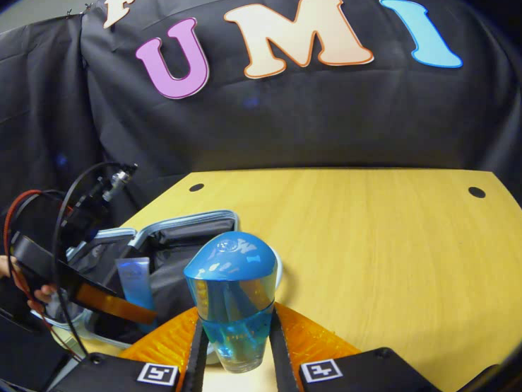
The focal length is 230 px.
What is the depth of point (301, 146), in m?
0.669
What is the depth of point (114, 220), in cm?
110.5
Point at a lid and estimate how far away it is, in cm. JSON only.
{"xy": [235, 258], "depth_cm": 9.5}
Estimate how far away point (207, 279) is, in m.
0.089
